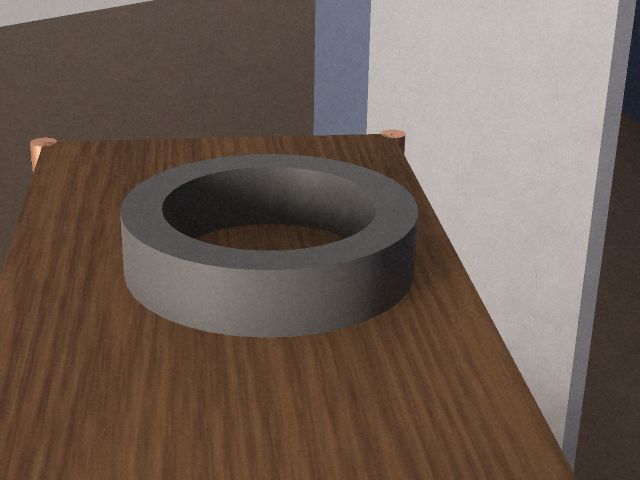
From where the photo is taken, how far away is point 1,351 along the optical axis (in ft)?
1.136

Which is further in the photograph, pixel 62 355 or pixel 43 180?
pixel 43 180

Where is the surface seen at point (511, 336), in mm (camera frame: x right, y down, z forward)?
(261, 132, 1519)

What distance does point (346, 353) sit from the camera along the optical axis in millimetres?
348

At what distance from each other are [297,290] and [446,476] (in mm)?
85

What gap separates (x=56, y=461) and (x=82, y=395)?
1.27 inches

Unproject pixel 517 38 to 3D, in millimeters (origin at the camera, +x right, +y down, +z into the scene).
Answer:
(243, -248, 1373)

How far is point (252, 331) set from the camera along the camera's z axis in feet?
1.168

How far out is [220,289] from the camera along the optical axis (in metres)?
0.352

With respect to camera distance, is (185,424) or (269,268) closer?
(185,424)

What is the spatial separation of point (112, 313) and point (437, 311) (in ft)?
0.356

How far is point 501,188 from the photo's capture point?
57.44 inches

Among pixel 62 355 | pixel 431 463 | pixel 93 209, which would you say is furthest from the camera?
pixel 93 209

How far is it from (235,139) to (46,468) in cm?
26.2

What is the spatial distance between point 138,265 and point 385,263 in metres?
0.082

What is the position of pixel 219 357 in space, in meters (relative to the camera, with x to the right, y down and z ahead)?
(-0.031, 0.036, 0.345)

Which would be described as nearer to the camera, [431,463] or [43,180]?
[431,463]

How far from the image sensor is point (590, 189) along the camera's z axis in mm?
1357

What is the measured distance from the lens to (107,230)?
43.1cm

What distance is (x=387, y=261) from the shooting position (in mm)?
366

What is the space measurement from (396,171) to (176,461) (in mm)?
229

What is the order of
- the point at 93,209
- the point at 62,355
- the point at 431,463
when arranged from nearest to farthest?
the point at 431,463 → the point at 62,355 → the point at 93,209

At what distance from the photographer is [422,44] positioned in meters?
1.489
